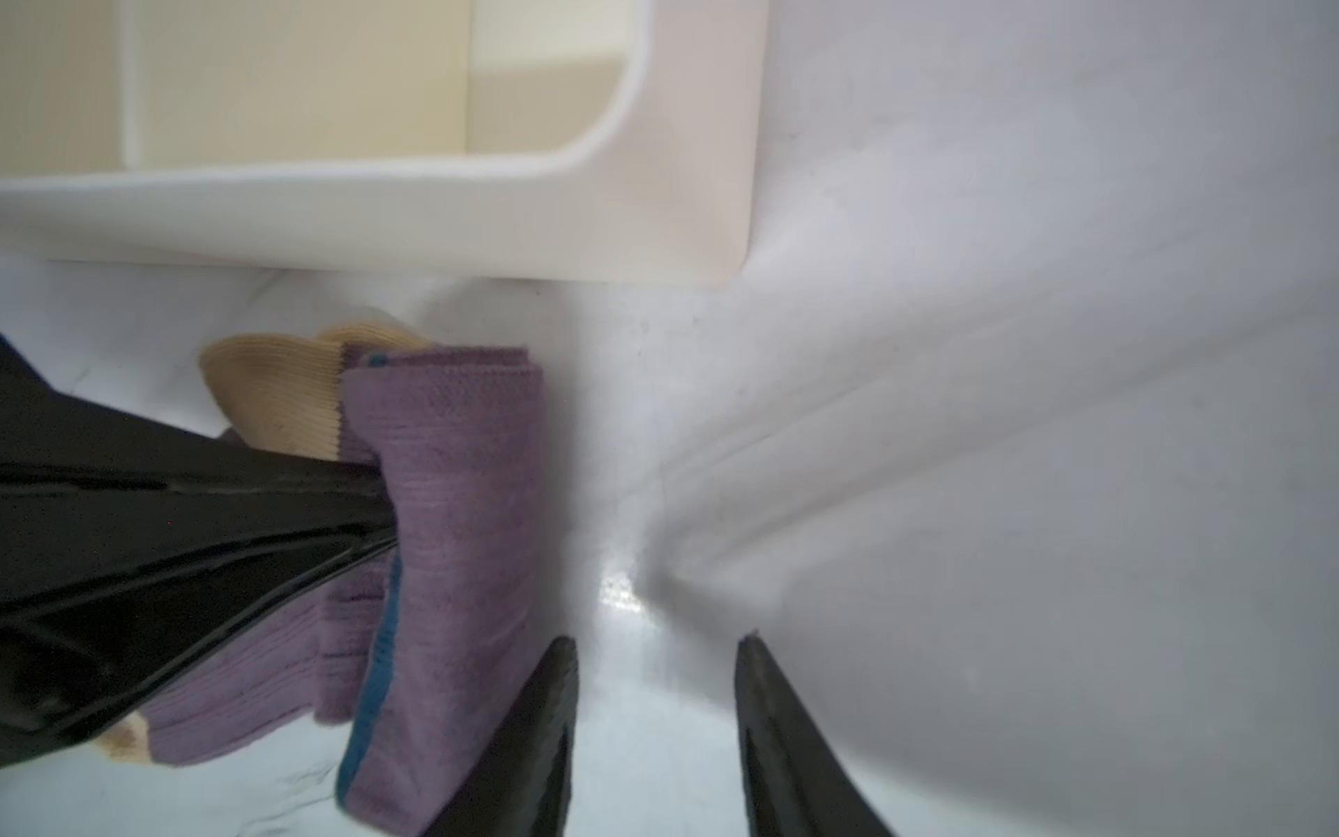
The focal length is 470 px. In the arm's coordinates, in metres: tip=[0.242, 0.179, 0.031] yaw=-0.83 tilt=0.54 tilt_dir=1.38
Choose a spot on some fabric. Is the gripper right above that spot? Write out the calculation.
Fabric: pixel (464, 508)
Going straight down, the gripper lands at: (672, 625)
Error right in the picture ≈ -0.030 m
Error up in the picture ≈ 0.032 m
Picture right, in the arm's axes = (cos(yaw), sin(yaw)) = (cos(-0.83), sin(-0.83)) = (0.675, -0.738)
Picture up, in the arm's axes = (-sin(yaw), cos(yaw)) = (0.738, 0.675)
Move = error right × picture right + error up × picture up = -0.030 × (0.675, -0.738) + 0.032 × (0.738, 0.675) = (0.003, 0.044) m
Goal = tip + move = (0.242, 0.179) + (0.003, 0.044) = (0.245, 0.223) m
Length of the move = √(0.003² + 0.044²) = 0.044 m
Lined up (within 0.02 m)? 0.044 ≥ 0.02, so no
